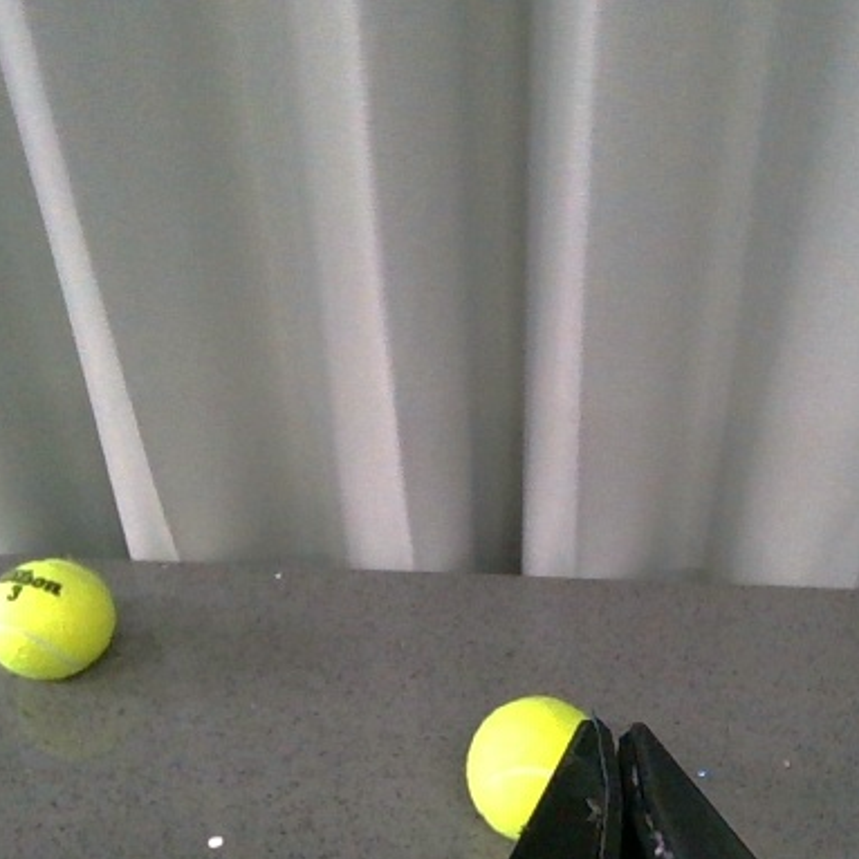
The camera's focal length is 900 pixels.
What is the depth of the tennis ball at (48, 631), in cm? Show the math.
Physical size ≈ 6.8 cm
Opposite edges: (48, 559), (48, 678)
Apparent size = 678 - 559 = 119 px
Depth = focal length · physical size / apparent size = 900 · 6.8 / 119 = 51.4 cm
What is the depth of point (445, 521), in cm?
62.4
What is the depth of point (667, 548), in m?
0.649
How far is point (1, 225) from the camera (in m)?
0.537
